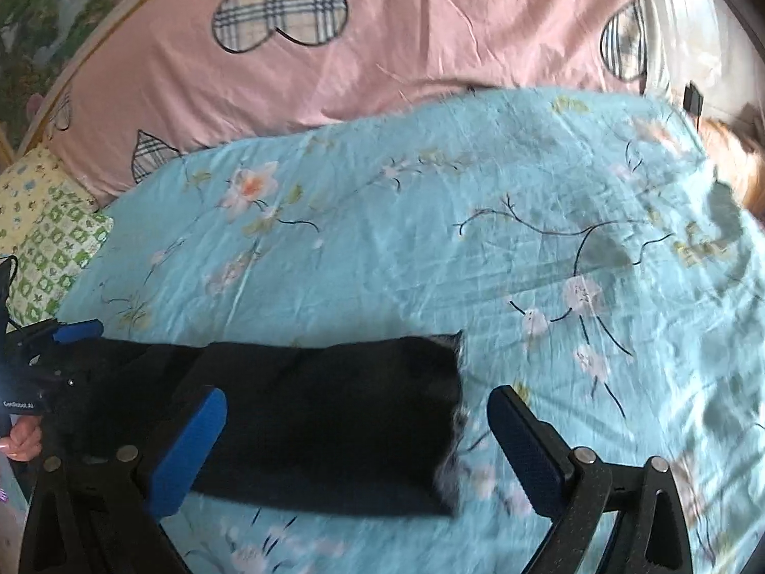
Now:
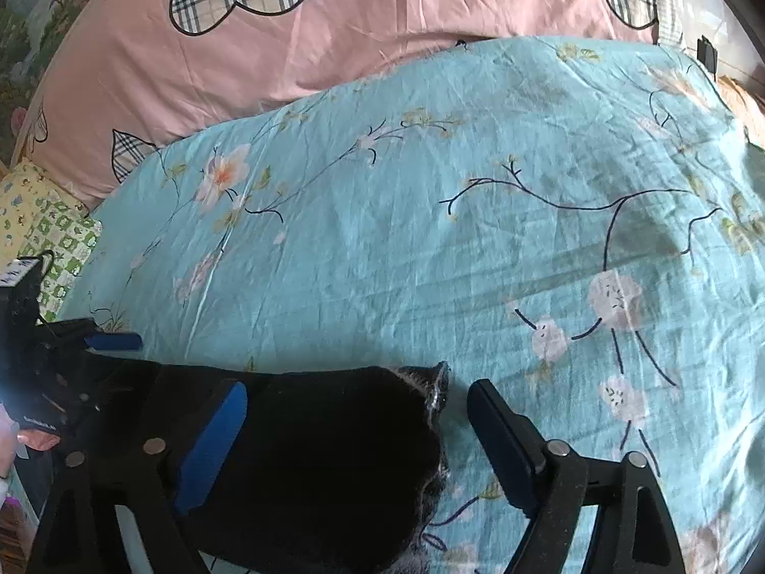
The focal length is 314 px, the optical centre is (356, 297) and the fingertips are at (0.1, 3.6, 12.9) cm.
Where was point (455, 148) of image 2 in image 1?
[464, 184]
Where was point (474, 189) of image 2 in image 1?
[479, 217]
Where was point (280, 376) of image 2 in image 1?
[325, 349]
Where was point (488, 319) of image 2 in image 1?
[490, 307]
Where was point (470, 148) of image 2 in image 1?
[476, 184]
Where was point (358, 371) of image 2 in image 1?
[395, 340]
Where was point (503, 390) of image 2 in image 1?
[503, 355]
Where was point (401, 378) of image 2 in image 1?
[432, 341]
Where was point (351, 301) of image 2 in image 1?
[385, 294]
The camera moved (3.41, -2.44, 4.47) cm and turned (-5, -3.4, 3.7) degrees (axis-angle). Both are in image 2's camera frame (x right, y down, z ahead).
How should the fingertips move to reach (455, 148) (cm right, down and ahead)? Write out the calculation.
Match in image 1: (464, 184)
Lens distortion: noticeable, but triangulation still works here
Corrected for the turn = (464, 184) rotated by (5, 3.4, -3.7) degrees = (481, 141)
Parallax in x = 481 - 455 = 26 px
Pixels from centre = 481 - 356 = 125 px
Depth = (focal length * move right - pixels from centre * move ahead) / parallax = (314 * 3.41 - 125 * 4.47) / 26 = (1070.74 - 558.75) / 26 = 511.99 / 26 = 19.7 cm
Right of the camera ~ 7.0 cm
Down from the camera ~ -10.5 cm
From the fingertips = (right, down, depth) - fingertips = (7.0, -10.5, 19.7) - (0.1, 3.6, 12.9) = (6.9, -14.1, 6.8) cm
Between the fingers? no
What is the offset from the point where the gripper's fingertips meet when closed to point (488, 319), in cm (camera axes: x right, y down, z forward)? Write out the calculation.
Match in image 1: (490, 307)
Lens distortion: small
Corrected for the turn = (490, 307) rotated by (5, 3.4, -3.7) degrees = (512, 270)
Parallax in y = 270 - 319 = -49 px
Pixels from centre = 270 - 297 = -27 px
Depth = (focal length * move down - pixels from centre * move ahead) / parallax = (314 * (-2.44) - (-27) * 4.47) / (-49) = (-766.16 - (-120.69)) / (-49) = -645.47 / (-49) = 13.2 cm
Right of the camera ~ 5.9 cm
Down from the camera ~ 1.0 cm
From the fingertips = (right, down, depth) - fingertips = (5.9, 1.0, 13.2) - (0.1, 3.6, 12.9) = (5.8, -2.6, 0.3) cm
Between the fingers? no
